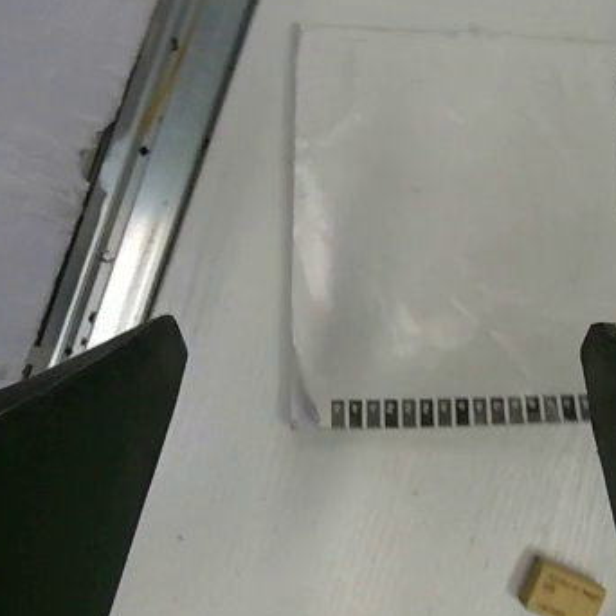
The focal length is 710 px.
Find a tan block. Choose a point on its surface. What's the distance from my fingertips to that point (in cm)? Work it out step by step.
Where the fingertips would meet: pixel (381, 339), depth ≈ 14.9 cm
Tan block: pixel (561, 593), depth ≈ 31.1 cm
Forward = object depth - fingertip depth = 31.1 - 14.9 = 16.2 cm
Right of the fingertips ≈ 7.3 cm
Down from the fingertips ≈ 13.1 cm
Straight-line distance = sqrt(forward^2 + right^2 + down^2) = sqrt(16.2^2 + 7.3^2 + 13.1^2) = 22.1 cm
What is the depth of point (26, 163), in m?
0.303
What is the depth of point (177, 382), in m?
0.149
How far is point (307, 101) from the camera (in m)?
0.320
